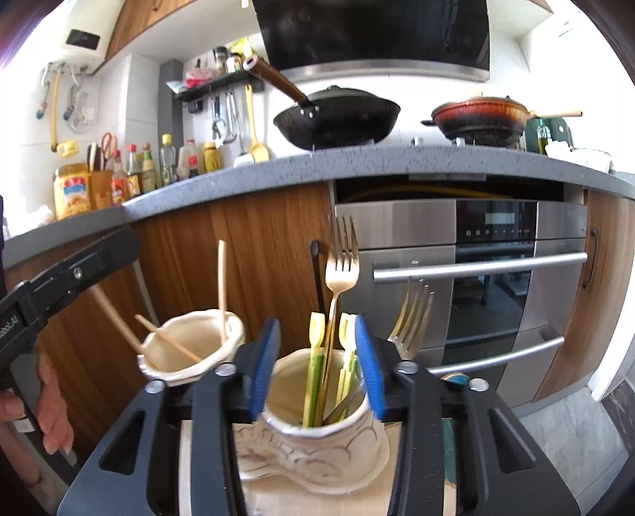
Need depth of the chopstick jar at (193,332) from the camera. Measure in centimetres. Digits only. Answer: 17.7
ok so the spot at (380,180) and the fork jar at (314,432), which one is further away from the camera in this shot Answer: spot at (380,180)
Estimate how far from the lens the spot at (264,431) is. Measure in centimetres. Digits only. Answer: 12.9
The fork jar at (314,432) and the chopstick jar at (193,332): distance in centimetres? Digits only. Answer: 12.6
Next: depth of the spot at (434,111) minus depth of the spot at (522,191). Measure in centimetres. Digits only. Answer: 21.0
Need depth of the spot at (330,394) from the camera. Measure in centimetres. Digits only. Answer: 16.4
